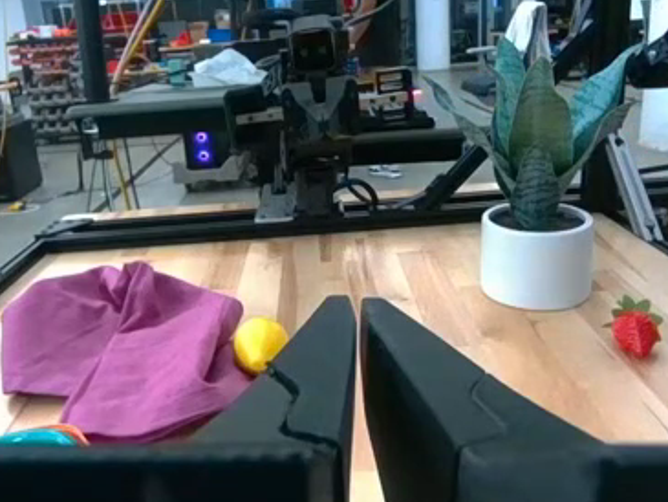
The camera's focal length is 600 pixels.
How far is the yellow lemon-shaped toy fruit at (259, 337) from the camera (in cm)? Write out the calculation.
Actual size ≈ 3.9 cm
Endpoints: (238, 363), (274, 321)
Size in the image = √((274 - 238)² + (363 - 321)²) = 55 px
Depth = focal length × actual size / size in the image = 600 × 3.9 / 55 = 42.5 cm
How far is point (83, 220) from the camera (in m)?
0.842
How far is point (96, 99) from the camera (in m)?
1.097
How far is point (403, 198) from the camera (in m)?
0.824
